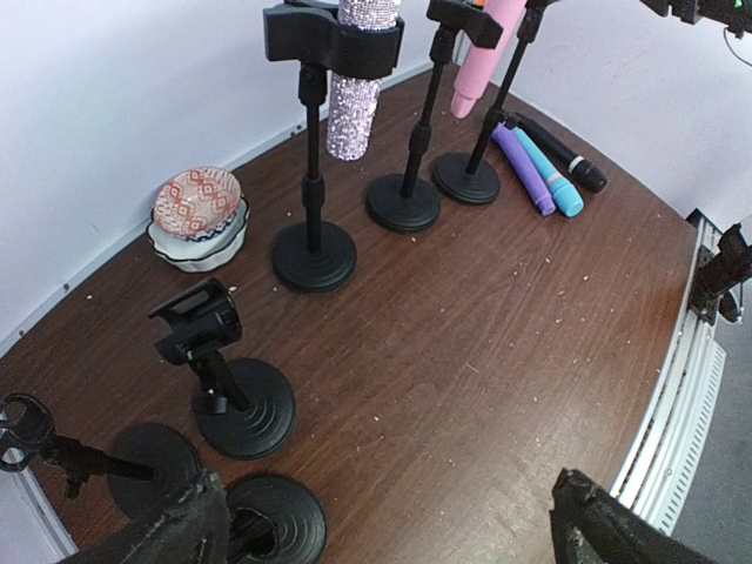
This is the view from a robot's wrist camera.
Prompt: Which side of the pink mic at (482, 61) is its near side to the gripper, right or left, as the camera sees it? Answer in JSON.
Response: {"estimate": "left"}

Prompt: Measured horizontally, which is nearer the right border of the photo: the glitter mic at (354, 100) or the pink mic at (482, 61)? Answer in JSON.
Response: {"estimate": "the pink mic"}

